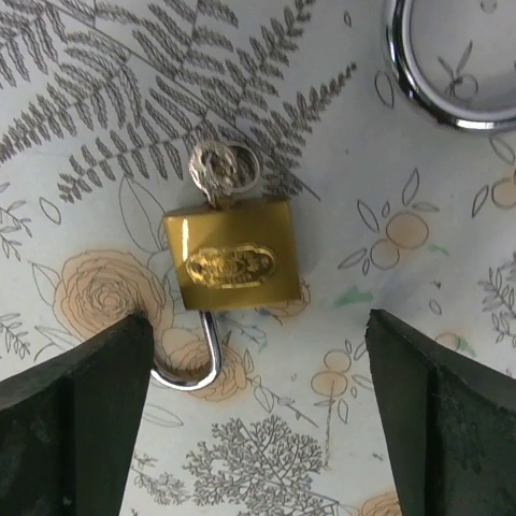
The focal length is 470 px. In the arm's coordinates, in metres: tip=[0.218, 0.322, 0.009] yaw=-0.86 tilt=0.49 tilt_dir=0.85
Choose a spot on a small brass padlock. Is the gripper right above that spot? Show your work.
Small brass padlock: at (231, 258)
Spot straight below the gripper: (260, 312)
Gap right in the image: about -0.007 m
Gap up in the image: about 0.024 m
Image right, in the arm's axes = (cos(yaw), sin(yaw)) = (cos(-0.86), sin(-0.86)) = (0.652, -0.758)
Image up, in the arm's axes = (-sin(yaw), cos(yaw)) = (0.758, 0.652)
Move = gap right * image right + gap up * image up = -0.007 * (0.652, -0.758) + 0.024 * (0.758, 0.652) = (0.014, 0.021) m
Target = tip + move = (0.218, 0.322) + (0.014, 0.021) = (0.232, 0.343) m
Length of the move = sqrt(0.014^2 + 0.021^2) = 0.025 m
Lined up (within 0.02 m)? 0.025 >= 0.02, so no
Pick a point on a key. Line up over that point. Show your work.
Key: at (223, 171)
Spot straight below the gripper: (260, 312)
Gap right in the image: about -0.010 m
Gap up in the image: about 0.047 m
Image right, in the arm's axes = (cos(yaw), sin(yaw)) = (cos(-0.86), sin(-0.86)) = (0.652, -0.758)
Image up, in the arm's axes = (-sin(yaw), cos(yaw)) = (0.758, 0.652)
Move = gap right * image right + gap up * image up = -0.010 * (0.652, -0.758) + 0.047 * (0.758, 0.652) = (0.029, 0.038) m
Target = tip + move = (0.218, 0.322) + (0.029, 0.038) = (0.247, 0.360) m
Length of the move = sqrt(0.029^2 + 0.038^2) = 0.048 m
Lined up already (within 0.02 m)? 0.048 >= 0.02, so no
